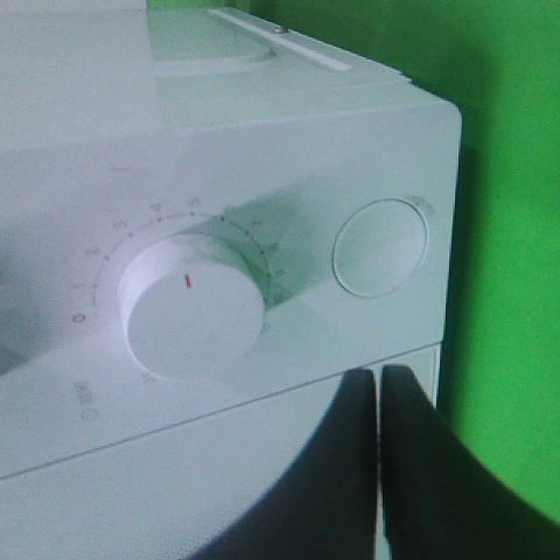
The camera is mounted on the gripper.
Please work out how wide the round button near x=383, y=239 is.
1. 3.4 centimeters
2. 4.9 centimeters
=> 1
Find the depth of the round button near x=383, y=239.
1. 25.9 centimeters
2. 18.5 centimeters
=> 2
